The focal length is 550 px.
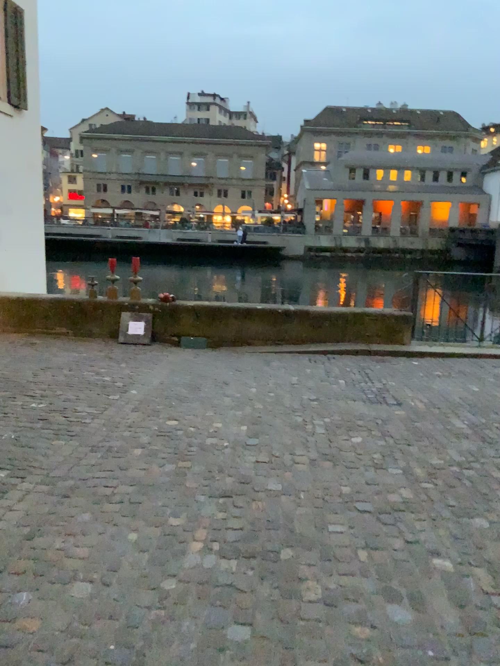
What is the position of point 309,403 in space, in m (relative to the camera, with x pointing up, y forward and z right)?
(-0.69, 4.88, 0.54)

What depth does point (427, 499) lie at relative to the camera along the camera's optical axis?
3.03 meters

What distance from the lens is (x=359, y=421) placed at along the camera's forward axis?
14.5ft

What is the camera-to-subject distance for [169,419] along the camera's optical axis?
14.4 feet

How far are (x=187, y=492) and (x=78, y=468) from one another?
2.51 ft

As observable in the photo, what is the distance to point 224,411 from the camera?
4625 mm

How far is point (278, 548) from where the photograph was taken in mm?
2480

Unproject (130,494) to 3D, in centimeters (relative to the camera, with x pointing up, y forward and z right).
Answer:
(-92, 300, -65)

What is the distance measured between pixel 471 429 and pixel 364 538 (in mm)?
2063

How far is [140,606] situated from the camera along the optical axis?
6.74 ft

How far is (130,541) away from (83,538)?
0.71 feet

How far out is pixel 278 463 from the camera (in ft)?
11.5

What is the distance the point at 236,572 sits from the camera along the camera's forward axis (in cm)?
228

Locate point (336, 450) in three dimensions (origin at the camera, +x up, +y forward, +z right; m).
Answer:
(-0.85, 3.77, 0.59)

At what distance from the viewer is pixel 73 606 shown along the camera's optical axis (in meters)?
2.04

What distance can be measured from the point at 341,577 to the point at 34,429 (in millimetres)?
2657

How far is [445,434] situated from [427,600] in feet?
7.12

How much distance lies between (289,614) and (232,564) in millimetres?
381
